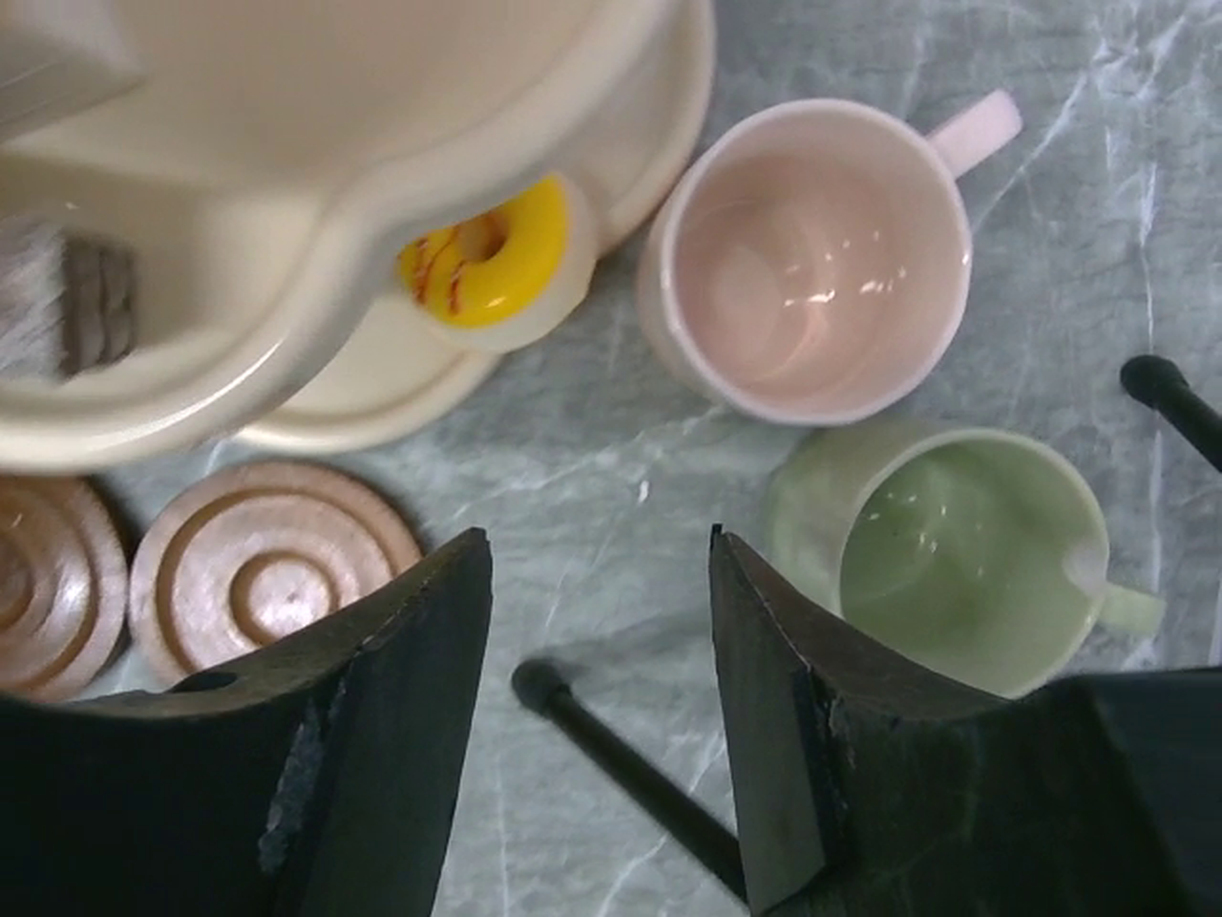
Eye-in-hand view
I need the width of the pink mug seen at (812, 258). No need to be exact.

9 cm

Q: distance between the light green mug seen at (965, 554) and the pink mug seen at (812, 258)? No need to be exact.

13 cm

